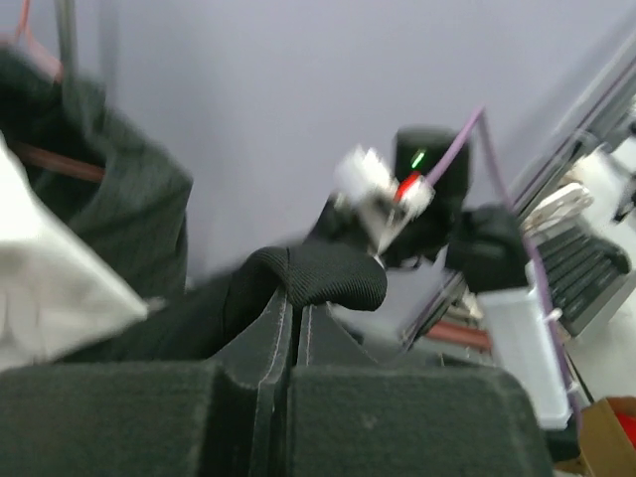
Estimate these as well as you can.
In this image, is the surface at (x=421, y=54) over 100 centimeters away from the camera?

Nope

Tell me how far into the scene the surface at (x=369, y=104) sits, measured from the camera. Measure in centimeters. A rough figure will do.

Estimated at 60 centimeters.

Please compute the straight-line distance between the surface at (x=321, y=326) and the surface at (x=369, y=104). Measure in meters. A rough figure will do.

Looks like 0.55 meters.

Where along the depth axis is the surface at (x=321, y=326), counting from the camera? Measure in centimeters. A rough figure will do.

Estimated at 10 centimeters.

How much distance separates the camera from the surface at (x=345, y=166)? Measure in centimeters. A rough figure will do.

About 28 centimeters from the camera.

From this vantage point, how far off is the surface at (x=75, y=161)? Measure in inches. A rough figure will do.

It's about 18 inches away.

